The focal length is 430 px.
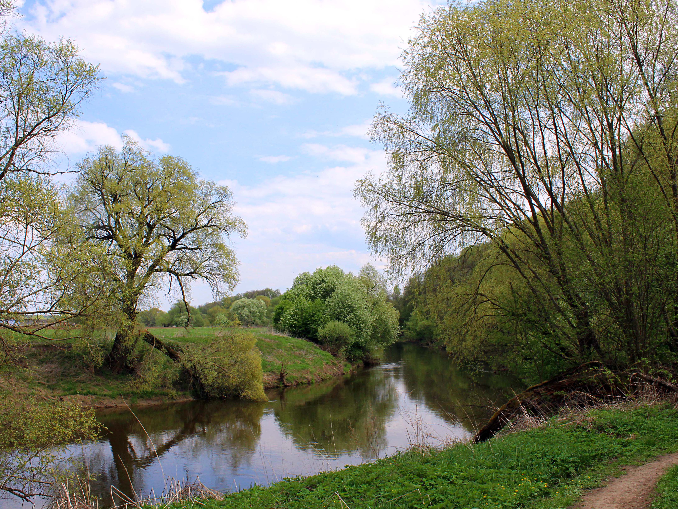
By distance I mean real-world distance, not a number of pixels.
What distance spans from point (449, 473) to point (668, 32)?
39.0 ft

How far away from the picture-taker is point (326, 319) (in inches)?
1541

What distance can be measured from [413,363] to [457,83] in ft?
99.3

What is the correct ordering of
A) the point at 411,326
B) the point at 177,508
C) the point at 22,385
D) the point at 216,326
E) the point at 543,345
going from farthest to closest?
1. the point at 411,326
2. the point at 216,326
3. the point at 543,345
4. the point at 22,385
5. the point at 177,508

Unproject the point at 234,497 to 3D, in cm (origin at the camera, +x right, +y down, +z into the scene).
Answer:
(-167, 387, 676)

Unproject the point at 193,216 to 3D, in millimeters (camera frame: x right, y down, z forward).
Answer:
(-7800, -2010, 22737)

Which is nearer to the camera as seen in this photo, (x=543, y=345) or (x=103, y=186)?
(x=543, y=345)

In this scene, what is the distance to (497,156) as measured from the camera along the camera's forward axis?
12826 mm

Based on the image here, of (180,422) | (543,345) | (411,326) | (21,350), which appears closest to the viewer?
(21,350)

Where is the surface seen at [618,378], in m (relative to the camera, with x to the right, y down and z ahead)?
(6.47, 2.88, 10.07)

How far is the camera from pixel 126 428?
16686mm

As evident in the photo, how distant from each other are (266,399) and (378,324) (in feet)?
64.1

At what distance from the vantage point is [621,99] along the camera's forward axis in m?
10.9

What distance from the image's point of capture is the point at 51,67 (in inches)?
361

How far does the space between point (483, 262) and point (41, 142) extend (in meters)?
12.4

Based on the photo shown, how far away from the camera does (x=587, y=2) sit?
11.1m

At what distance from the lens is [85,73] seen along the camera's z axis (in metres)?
9.42

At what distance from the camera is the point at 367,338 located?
39.1m

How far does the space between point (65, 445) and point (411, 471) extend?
25.7 feet

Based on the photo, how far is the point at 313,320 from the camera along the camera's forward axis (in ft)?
132

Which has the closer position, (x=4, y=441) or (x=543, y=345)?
(x=4, y=441)

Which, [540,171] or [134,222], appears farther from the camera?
[134,222]

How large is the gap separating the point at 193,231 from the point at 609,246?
19.5 meters
